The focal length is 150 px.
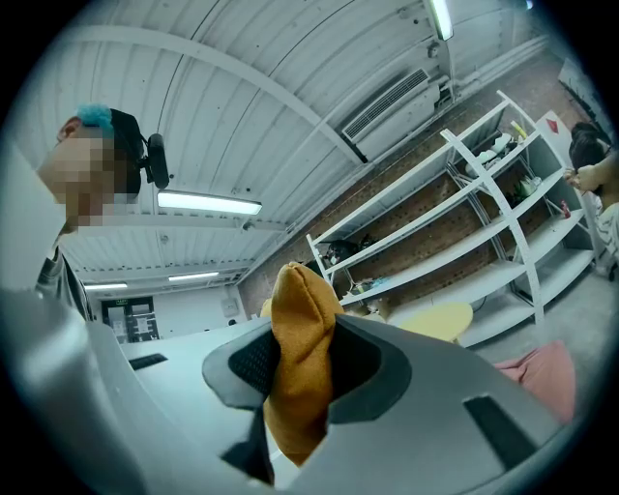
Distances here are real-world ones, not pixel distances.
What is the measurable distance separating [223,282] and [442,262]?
5.988m

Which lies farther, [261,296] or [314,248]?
[261,296]

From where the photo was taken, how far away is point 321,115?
1401mm

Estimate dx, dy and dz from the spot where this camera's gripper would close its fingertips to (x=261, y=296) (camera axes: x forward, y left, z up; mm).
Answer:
(4242, 1528, -1575)

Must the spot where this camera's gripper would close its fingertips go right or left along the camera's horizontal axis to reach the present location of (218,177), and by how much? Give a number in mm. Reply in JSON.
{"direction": "left", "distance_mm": 1190}

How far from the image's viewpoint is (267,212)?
2786 mm

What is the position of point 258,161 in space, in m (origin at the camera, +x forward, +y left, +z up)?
(1.694, 0.668, 1.068)

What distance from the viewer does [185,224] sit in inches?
72.47

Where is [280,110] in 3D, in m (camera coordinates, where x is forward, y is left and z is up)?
(1.194, 0.317, 1.391)

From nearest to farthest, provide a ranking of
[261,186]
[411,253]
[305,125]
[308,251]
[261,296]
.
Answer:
[305,125] < [411,253] < [261,186] < [308,251] < [261,296]

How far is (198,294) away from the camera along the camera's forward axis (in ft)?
14.284

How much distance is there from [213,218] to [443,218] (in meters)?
3.445

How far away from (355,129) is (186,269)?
4685mm

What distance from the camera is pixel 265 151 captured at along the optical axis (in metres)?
1.596

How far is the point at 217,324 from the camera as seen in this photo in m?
4.296

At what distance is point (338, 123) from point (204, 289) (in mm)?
6116

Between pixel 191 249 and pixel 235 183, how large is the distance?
2.119m

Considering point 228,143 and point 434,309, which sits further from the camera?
point 228,143

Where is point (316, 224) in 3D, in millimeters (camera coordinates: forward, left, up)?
(2867, -122, 390)

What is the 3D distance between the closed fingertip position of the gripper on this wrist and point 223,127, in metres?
1.822

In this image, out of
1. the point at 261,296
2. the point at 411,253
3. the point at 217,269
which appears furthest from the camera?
the point at 261,296

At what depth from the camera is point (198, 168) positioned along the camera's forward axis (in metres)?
1.385

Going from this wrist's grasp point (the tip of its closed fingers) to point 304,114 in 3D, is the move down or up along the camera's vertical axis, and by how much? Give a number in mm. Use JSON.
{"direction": "up", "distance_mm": 1355}

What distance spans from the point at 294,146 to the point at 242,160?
681 mm

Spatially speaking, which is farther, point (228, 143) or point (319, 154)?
point (319, 154)

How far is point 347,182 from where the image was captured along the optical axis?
2.247 metres

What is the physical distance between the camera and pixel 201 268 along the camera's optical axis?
3.493 m
